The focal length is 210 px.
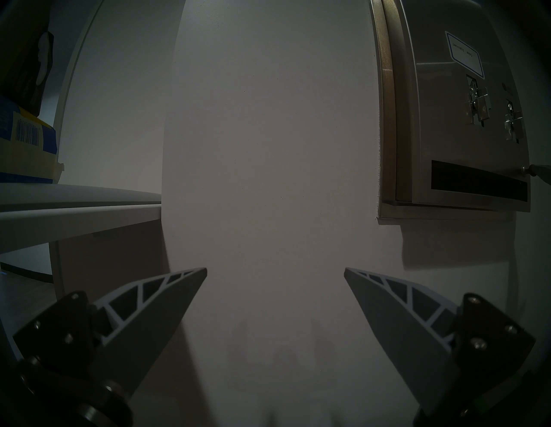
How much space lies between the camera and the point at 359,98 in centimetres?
26.8

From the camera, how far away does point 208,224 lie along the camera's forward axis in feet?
0.833

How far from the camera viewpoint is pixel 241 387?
271mm

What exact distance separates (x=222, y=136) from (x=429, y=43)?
30.8cm

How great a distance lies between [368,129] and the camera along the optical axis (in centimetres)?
27.2

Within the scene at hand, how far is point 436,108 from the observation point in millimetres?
226

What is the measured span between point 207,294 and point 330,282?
0.534 feet

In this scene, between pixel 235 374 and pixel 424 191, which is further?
pixel 235 374

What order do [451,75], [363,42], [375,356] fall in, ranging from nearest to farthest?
[451,75]
[363,42]
[375,356]

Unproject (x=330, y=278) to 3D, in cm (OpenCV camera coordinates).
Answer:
(7.5, 8.6, 27.7)

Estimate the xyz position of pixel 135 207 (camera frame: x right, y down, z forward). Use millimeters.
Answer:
(-138, -7, 194)

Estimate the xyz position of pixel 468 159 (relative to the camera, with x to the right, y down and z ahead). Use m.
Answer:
(0.264, -0.075, 0.243)

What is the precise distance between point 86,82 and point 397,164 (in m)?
0.786

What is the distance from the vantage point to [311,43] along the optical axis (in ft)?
0.841

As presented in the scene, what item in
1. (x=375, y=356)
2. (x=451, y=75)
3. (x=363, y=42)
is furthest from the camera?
(x=375, y=356)

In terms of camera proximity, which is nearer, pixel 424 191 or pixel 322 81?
pixel 424 191

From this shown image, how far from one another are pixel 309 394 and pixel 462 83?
51.2 centimetres

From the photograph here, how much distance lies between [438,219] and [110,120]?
74.2cm

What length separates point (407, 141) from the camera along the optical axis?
0.248 meters

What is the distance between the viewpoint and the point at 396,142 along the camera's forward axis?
0.274 m

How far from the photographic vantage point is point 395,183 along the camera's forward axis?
0.277 m

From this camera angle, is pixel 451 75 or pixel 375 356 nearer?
pixel 451 75

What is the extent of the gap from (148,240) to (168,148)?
116mm
